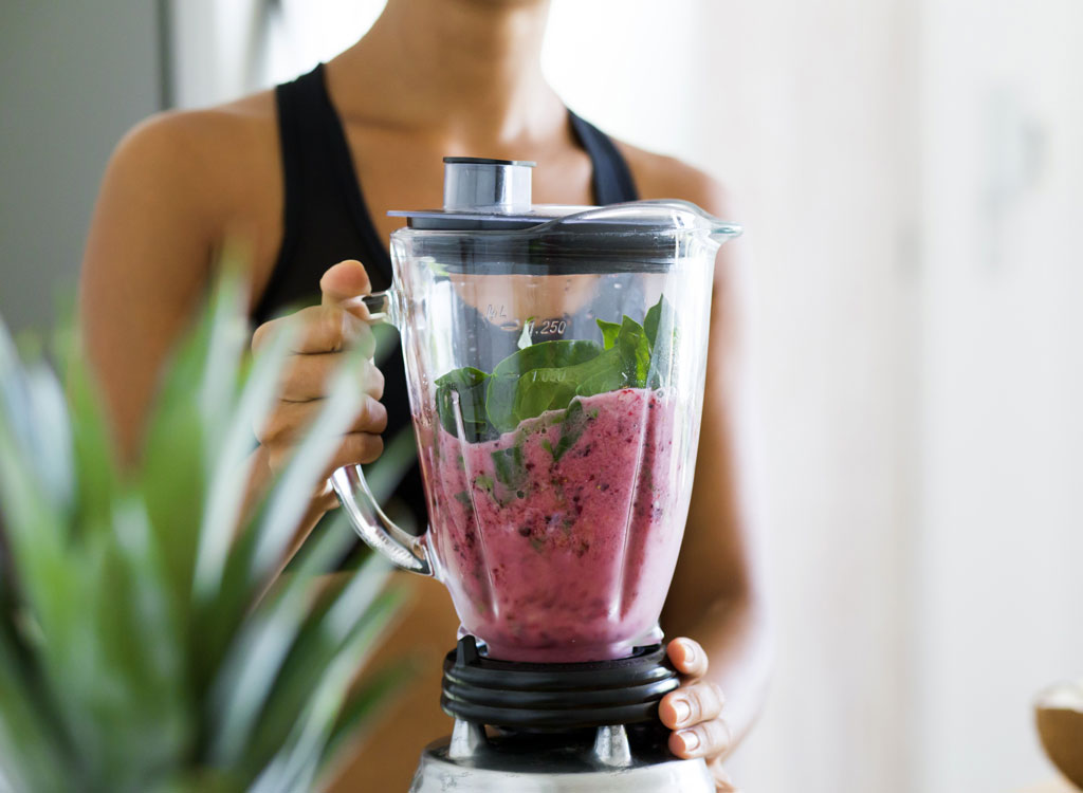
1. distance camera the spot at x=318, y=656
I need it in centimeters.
around 55.8 cm
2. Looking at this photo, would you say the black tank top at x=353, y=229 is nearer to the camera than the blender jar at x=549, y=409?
nope
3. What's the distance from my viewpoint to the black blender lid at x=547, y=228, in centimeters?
around 67.4 cm
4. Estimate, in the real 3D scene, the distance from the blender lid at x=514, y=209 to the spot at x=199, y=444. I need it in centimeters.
around 21.7 cm
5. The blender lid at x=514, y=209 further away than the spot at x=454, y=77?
nope
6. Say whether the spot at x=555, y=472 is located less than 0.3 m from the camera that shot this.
nope
